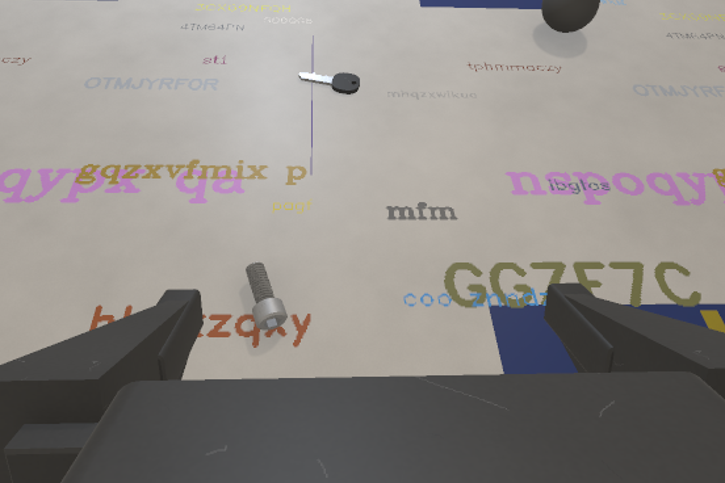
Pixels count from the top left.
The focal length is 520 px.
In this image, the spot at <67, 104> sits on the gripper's left.
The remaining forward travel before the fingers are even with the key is 0.268 m.
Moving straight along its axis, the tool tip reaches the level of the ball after 0.309 m.
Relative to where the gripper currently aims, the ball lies 0.173 m to the right and 0.097 m up.
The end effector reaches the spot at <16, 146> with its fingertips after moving 0.209 m to the left, 0.005 m up and 0.212 m forward.
